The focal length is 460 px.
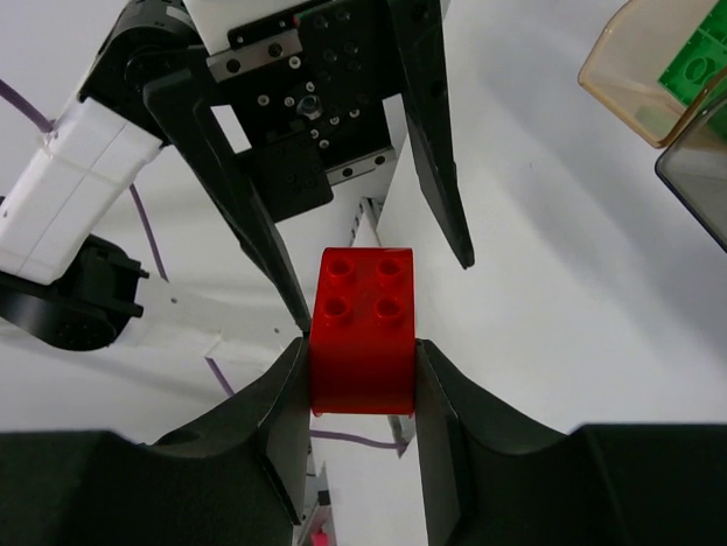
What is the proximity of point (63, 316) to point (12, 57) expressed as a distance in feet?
1.406

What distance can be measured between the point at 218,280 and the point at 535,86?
0.708 metres

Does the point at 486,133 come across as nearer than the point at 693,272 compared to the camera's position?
No

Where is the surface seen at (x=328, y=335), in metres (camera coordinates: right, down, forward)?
(-0.010, 0.019, 0.139)

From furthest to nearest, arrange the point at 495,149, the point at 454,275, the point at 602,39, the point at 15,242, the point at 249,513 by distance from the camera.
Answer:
the point at 454,275
the point at 495,149
the point at 15,242
the point at 602,39
the point at 249,513

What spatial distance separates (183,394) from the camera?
1153mm

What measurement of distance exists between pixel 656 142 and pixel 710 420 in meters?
0.152

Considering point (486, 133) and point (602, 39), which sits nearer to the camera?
point (602, 39)

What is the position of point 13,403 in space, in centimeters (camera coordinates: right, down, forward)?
(-82.4, 30.6, 108.1)

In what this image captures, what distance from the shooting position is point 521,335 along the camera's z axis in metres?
0.398

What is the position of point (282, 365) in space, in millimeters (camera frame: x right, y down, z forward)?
(-20, 23, 114)

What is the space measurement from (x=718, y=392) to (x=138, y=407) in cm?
122.9

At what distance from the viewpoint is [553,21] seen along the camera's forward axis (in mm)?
381

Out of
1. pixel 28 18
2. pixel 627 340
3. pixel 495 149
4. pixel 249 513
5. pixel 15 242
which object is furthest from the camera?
pixel 28 18

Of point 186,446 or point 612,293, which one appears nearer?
point 186,446

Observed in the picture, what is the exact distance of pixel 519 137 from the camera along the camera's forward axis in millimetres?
415

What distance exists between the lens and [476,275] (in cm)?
47.1

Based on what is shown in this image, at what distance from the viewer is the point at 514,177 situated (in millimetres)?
421

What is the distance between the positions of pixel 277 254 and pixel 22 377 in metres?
1.115

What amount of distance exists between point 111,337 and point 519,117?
1.390 ft

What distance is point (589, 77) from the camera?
0.843 feet

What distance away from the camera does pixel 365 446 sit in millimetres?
748

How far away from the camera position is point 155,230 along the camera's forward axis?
81.4 cm
